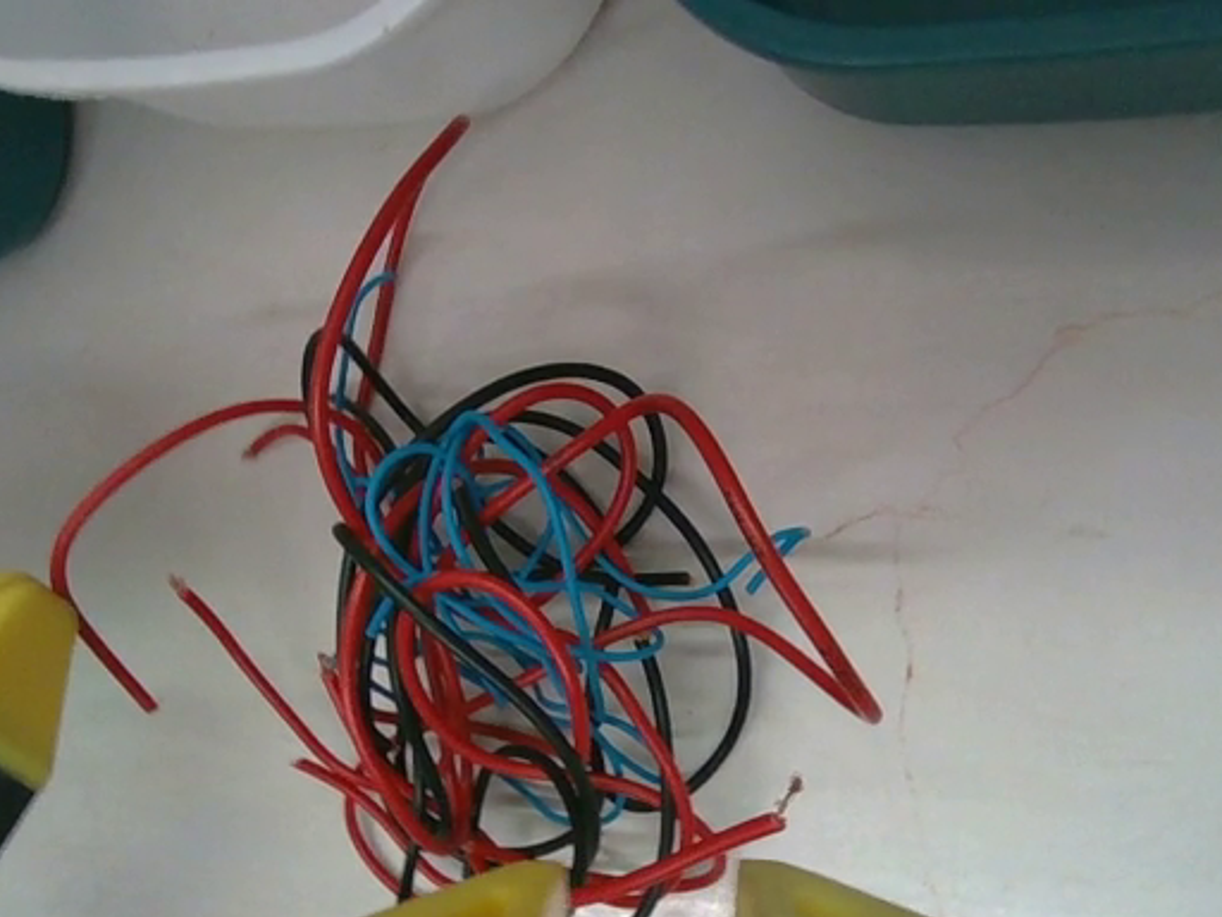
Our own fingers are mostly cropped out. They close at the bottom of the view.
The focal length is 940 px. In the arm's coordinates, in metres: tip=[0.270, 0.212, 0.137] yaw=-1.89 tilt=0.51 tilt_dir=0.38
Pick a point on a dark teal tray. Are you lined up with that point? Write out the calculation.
Dark teal tray: pixel (898, 60)
Where the gripper would land: (830, 687)
Error right in the picture ≈ 0.017 m
Error up in the picture ≈ 0.102 m
Picture right, in the arm's axes = (cos(yaw), sin(yaw)) = (cos(-1.89), sin(-1.89)) = (-0.314, -0.949)
Picture up, in the arm's axes = (-sin(yaw), cos(yaw)) = (0.949, -0.314)
Move = error right × picture right + error up × picture up = 0.017 × (-0.314, -0.949) + 0.102 × (0.949, -0.314) = (0.091, -0.048) m
New position = tip + move = (0.270, 0.212) + (0.091, -0.048) = (0.361, 0.164) m
Length of the move = √(0.091² + (-0.048)²) = 0.103 m
Lined up (within 0.02 m)? 0.103 ≥ 0.02, so no
